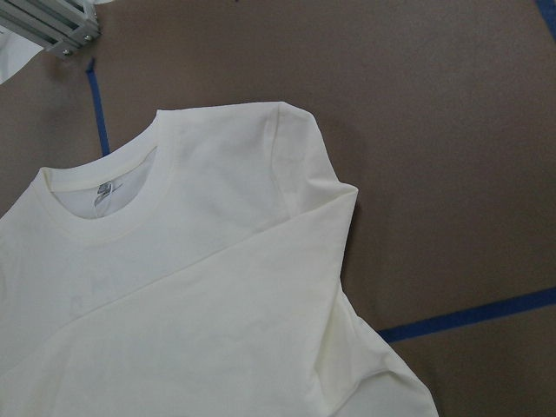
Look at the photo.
Say the depth of the spot at pixel [293, 34].
35.3 centimetres
Let me know the depth of the spot at pixel [422, 121].
30.1 centimetres
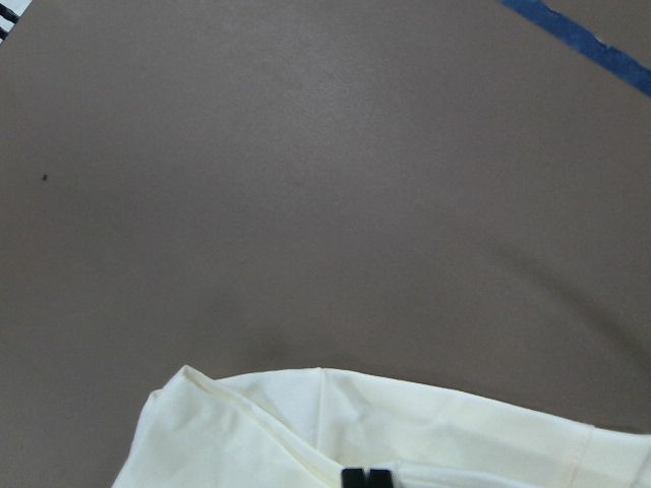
Say the depth of the spot at pixel [252, 42].
24.3 centimetres
Let me know the depth of the spot at pixel [567, 62].
20.8 centimetres
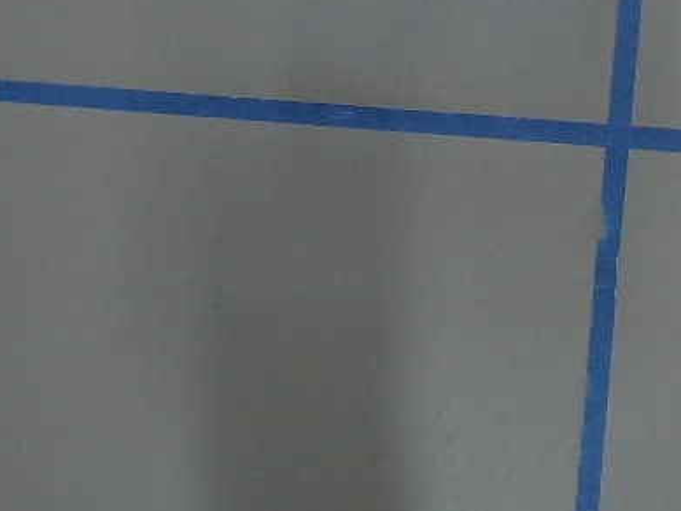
Say the depth of the spot at pixel [44, 231].
38.2 centimetres
Let me know the depth of the spot at pixel [629, 490].
35.4 centimetres
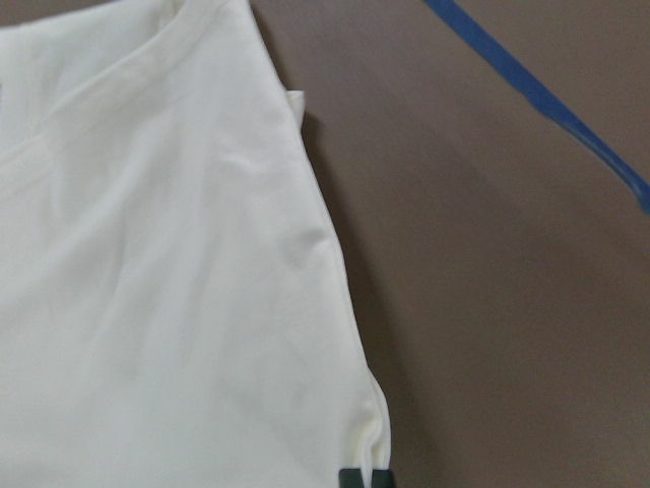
Say the depth of the spot at pixel [508, 402].
22.8 centimetres
Let me know the depth of the spot at pixel [363, 337].
24.4 centimetres
